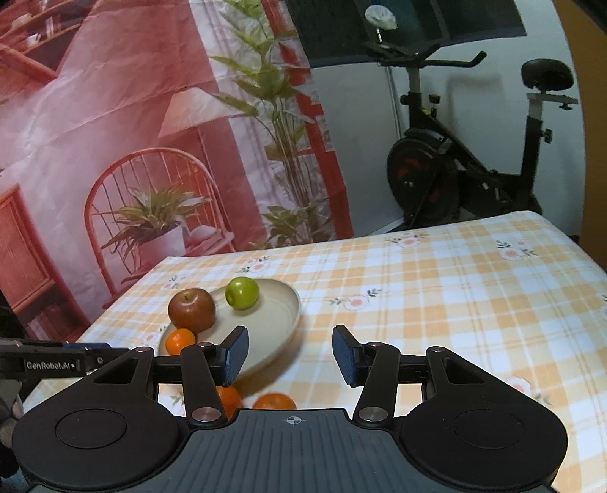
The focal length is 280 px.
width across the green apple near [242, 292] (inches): 1.9
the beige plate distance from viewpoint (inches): 14.7
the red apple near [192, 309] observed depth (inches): 13.8
